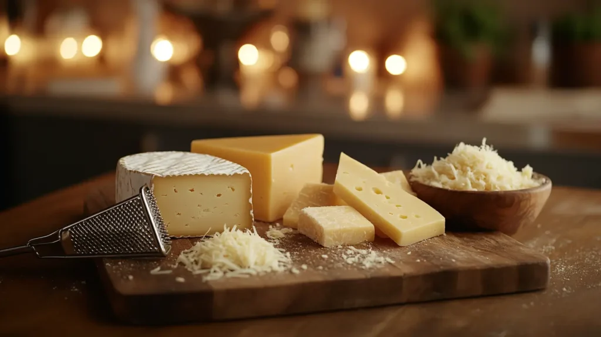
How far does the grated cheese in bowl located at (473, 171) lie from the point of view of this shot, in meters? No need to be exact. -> roughly 0.87 m
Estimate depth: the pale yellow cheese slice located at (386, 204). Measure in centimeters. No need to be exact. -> roughly 85 cm
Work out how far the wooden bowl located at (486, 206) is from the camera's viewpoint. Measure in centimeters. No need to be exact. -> roughly 84 cm
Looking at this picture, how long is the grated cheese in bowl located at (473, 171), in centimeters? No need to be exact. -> roughly 12 cm
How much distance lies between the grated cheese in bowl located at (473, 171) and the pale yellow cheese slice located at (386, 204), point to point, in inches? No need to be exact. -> roughly 3 in
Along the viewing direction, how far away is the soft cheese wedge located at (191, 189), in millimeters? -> roughly 864 mm
